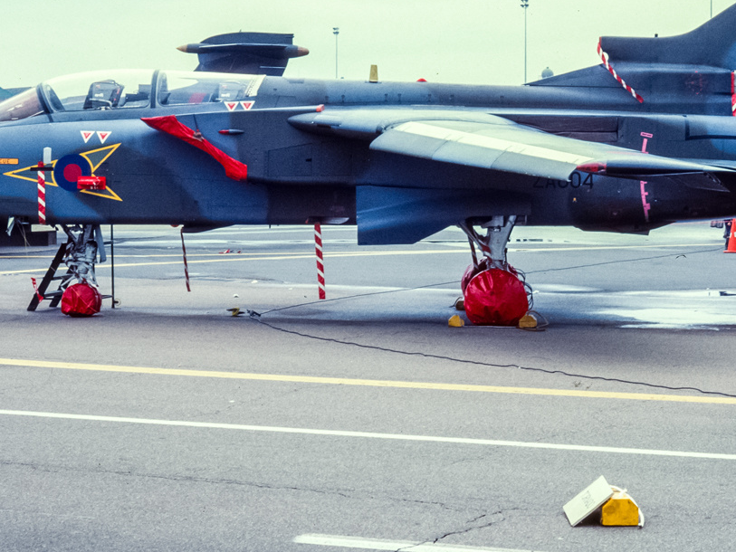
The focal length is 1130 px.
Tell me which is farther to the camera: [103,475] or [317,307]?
[317,307]

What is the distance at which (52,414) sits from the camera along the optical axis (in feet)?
30.1

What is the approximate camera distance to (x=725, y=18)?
15.7m

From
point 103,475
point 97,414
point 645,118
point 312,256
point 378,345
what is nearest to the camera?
point 103,475

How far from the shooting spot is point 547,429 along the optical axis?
8.55 metres

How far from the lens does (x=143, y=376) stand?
35.6 ft

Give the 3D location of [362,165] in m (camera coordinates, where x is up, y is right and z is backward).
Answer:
(1.44, -0.07, -14.63)

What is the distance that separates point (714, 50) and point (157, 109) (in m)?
7.77

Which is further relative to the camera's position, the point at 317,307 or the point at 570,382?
the point at 317,307

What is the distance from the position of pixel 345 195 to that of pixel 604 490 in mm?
9379

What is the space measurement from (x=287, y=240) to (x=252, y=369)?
767 inches

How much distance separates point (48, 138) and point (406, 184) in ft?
16.0

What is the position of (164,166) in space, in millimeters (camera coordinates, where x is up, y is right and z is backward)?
(1454, -2682, -14999)

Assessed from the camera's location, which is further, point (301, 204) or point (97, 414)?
point (301, 204)

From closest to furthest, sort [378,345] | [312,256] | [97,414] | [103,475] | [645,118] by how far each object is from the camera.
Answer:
[103,475], [97,414], [378,345], [645,118], [312,256]

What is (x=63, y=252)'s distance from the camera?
16102 mm

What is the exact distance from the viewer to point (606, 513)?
614cm

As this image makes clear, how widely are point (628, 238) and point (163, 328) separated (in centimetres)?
1944

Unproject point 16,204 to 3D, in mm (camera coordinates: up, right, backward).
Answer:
(964, -4675, -15250)

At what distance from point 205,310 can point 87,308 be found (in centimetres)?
169

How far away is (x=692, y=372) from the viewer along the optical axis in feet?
35.8

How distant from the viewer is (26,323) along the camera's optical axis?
14.7 meters

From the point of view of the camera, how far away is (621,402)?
31.3 ft
